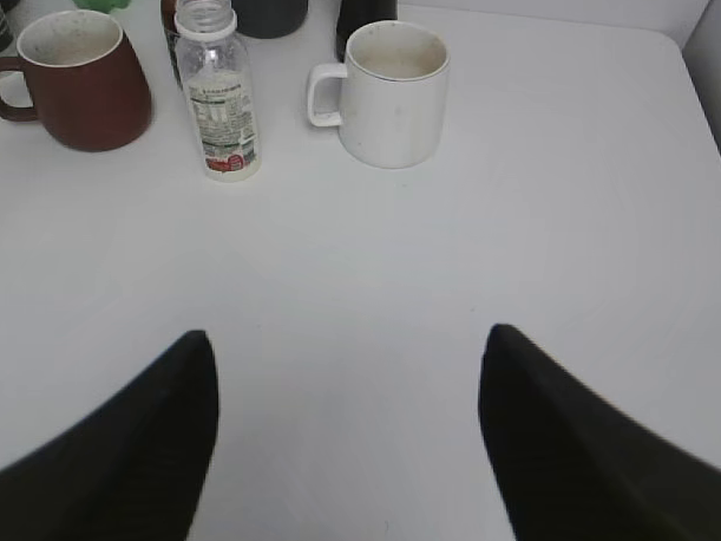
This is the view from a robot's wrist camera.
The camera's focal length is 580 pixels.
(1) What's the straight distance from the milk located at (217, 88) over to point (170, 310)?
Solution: 153 mm.
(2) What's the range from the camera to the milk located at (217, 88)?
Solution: 387 mm.
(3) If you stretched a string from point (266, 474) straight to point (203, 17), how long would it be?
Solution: 283 mm.
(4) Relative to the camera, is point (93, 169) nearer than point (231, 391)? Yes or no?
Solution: No.
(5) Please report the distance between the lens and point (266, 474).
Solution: 335 mm.
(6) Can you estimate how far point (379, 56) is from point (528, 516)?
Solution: 424 mm.
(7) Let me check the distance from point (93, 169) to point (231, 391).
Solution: 231 mm.
